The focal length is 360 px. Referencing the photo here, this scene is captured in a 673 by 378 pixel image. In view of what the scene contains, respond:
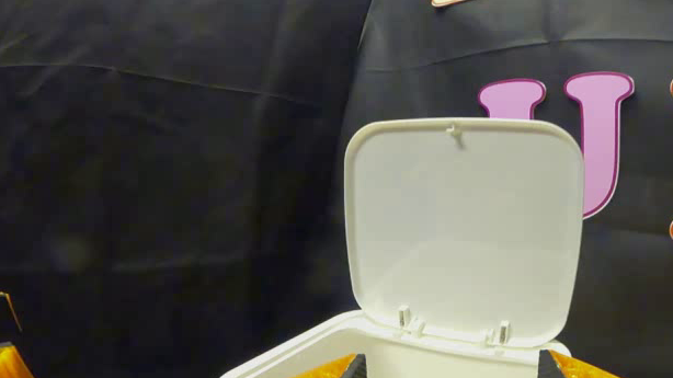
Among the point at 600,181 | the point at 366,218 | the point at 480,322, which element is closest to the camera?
the point at 480,322

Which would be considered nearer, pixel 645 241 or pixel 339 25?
pixel 645 241

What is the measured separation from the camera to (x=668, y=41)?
0.38 m

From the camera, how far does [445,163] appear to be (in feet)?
0.89

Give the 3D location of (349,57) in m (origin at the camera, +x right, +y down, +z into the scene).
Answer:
(0.017, -0.487, 1.121)

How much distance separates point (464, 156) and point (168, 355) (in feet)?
3.75

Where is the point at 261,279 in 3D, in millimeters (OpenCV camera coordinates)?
(-233, 290, 1028)

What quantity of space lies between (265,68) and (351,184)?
0.79 meters

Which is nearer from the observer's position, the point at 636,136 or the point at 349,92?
the point at 636,136

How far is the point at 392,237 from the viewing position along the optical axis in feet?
1.00

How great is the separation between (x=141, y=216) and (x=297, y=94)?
596 millimetres

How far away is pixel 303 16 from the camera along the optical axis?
38.64 inches

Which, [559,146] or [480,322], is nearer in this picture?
[559,146]

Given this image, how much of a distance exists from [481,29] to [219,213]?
0.89 m

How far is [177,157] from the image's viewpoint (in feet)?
3.26

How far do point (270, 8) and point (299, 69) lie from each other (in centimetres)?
26.7

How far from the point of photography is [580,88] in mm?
541

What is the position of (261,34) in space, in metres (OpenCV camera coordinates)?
(-0.256, -0.523, 0.991)

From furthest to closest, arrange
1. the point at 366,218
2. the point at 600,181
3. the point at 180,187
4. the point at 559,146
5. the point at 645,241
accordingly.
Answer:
the point at 180,187 → the point at 600,181 → the point at 645,241 → the point at 366,218 → the point at 559,146

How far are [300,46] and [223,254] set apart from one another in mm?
723

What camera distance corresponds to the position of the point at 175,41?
93.4 cm

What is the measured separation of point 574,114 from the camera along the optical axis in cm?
55.4

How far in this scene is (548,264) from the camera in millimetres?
229
